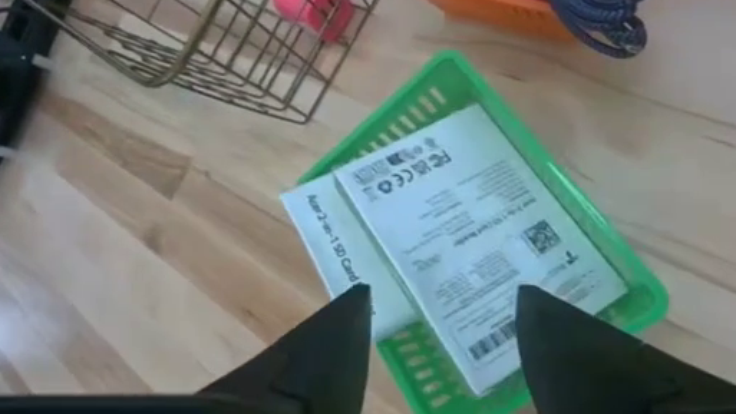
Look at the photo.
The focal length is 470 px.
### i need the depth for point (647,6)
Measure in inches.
9.4 in

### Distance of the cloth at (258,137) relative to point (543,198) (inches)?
cloth not visible

